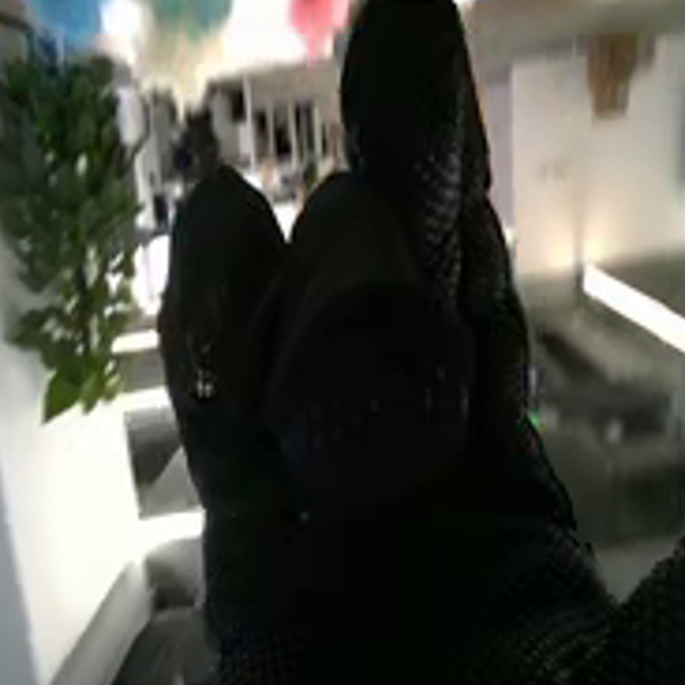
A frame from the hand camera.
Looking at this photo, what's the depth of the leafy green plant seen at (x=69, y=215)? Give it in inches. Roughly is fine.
Estimated at 91 in.
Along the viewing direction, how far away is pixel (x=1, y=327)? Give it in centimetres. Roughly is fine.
About 229 cm.
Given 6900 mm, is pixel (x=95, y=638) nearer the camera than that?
Yes.
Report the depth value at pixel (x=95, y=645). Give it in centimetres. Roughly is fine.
About 291 cm.
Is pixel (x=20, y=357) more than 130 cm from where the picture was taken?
Yes.
